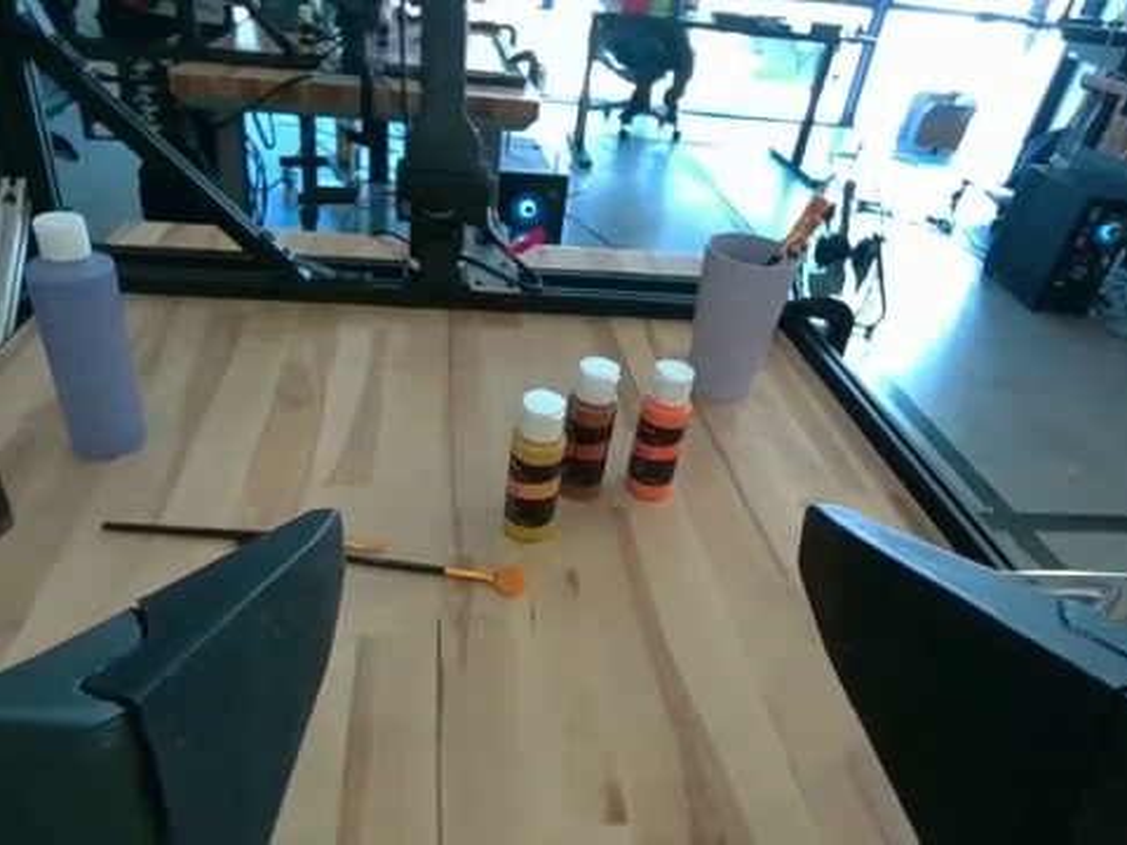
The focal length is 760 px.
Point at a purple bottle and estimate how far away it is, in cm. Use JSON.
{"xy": [71, 273], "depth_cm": 45.4}
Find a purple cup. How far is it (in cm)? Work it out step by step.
Position in the image: (745, 285)
Edges: (722, 403), (755, 235)
Span in the image = √((755 − 722)² + (403 − 235)²) = 171 px
Actual span ≈ 14.5 cm
Distance from the camera = focal length × actual span ÷ span in the image = 760 × 14.5 ÷ 171 = 64.4 cm
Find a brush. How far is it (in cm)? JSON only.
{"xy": [505, 578], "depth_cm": 46.5}
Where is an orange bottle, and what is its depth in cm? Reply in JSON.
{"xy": [667, 402], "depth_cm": 50.3}
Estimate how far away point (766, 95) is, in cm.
435.6
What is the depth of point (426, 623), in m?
0.433
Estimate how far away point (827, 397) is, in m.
0.694
